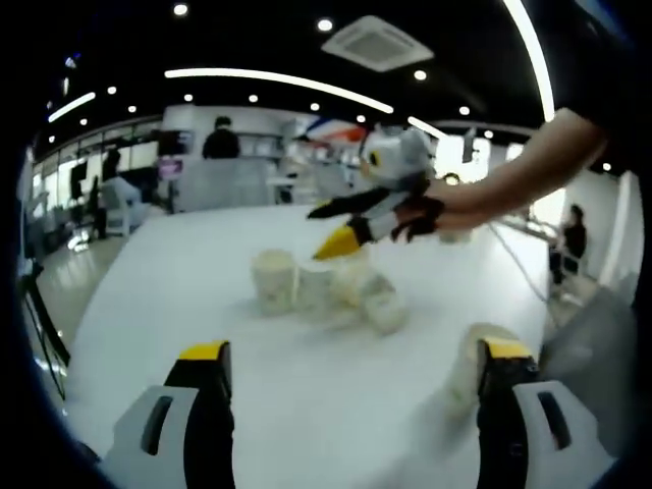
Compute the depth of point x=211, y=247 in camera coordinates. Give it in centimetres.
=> 50.0
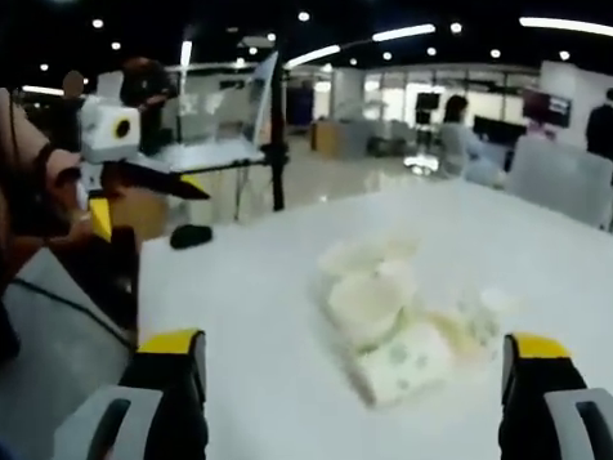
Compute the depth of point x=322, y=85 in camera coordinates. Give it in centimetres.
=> 522.5
